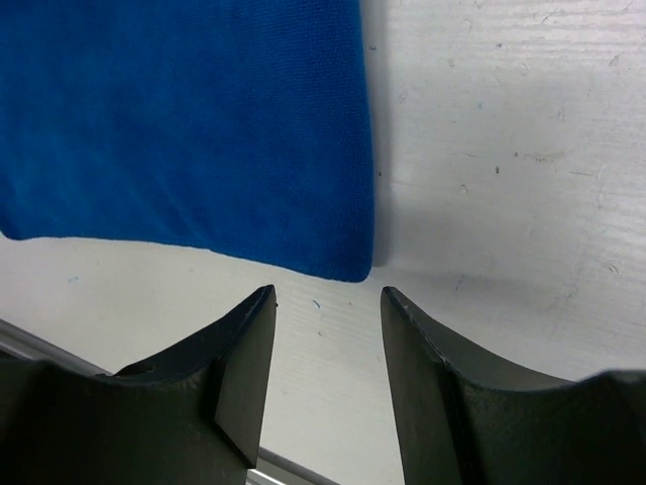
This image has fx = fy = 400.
How big is the sideways gap from the hand to the blue cloth @ (200, 123), and which way in cm?
=> 5.9 centimeters left
How far does the TCP still need to travel forward to reach the level of the blue cloth @ (200, 123) in cm?
=> 7.9 centimeters
